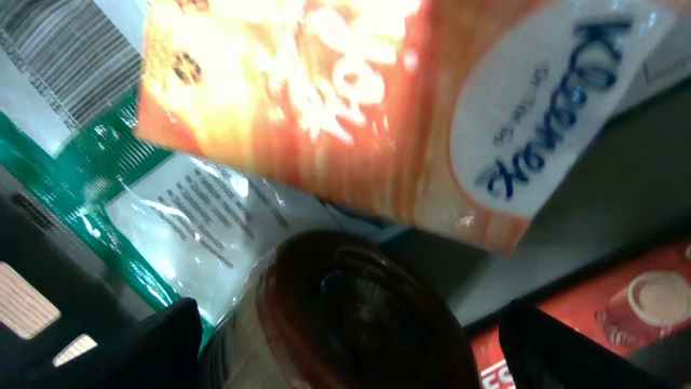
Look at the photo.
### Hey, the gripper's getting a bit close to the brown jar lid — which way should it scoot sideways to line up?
Right.

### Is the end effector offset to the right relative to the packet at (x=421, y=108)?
Nope.

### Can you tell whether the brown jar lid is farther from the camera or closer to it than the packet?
Farther.

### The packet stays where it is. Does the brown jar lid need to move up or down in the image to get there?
Up.

